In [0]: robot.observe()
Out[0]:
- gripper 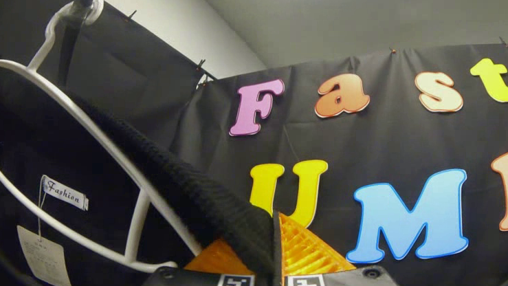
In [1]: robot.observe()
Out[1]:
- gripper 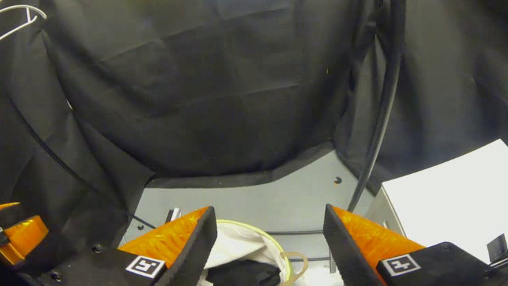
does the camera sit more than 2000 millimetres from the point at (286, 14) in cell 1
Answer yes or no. no
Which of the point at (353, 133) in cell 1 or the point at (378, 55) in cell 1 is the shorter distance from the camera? It's the point at (378, 55) in cell 1.
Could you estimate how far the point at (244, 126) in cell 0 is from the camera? 1054 millimetres.
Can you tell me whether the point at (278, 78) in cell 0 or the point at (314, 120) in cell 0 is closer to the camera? Closer: the point at (314, 120) in cell 0
